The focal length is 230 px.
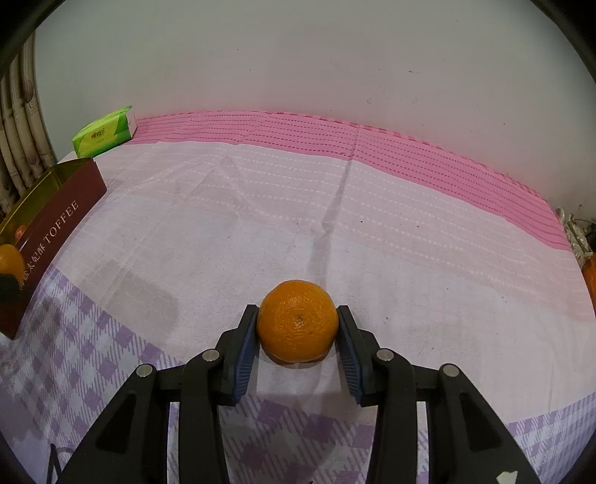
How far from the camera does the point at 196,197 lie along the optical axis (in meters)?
0.195

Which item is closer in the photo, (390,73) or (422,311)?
(422,311)

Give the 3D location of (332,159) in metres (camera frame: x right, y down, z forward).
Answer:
(0.041, -0.107, 0.245)

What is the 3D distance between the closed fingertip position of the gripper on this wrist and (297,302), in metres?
0.032

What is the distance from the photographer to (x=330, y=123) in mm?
326

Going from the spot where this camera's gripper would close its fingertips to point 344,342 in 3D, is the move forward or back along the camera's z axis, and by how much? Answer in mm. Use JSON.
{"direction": "back", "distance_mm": 35}

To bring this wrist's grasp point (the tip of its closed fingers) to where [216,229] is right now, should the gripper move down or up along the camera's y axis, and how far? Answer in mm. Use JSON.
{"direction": "up", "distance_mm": 55}

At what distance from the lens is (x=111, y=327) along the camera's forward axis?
0.111 meters

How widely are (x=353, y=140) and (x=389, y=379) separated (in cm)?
30.4

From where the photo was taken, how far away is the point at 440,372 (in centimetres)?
6.4

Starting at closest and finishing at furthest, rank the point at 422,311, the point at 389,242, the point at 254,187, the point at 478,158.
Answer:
the point at 422,311 → the point at 389,242 → the point at 254,187 → the point at 478,158

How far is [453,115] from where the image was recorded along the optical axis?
0.864 ft

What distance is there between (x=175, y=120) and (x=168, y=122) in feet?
0.055

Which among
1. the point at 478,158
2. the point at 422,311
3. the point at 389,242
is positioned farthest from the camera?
the point at 478,158

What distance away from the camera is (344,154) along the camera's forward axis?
257 millimetres

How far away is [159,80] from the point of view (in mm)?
330

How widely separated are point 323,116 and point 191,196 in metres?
0.274

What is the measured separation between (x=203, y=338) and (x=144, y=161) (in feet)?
0.893

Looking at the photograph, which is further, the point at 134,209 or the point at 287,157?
the point at 287,157

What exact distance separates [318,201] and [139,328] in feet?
0.556

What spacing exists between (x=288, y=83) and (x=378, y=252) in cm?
33.4

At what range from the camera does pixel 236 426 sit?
8.7 centimetres

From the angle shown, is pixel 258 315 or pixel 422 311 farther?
pixel 422 311

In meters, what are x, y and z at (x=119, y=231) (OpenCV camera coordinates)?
(-0.164, -0.021, 0.166)

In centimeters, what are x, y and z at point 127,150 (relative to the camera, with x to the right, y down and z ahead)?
(-28.7, -17.5, 28.4)

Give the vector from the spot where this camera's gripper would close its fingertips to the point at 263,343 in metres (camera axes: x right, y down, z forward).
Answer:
(-0.016, 0.005, -0.028)

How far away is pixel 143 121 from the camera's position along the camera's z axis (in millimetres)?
388
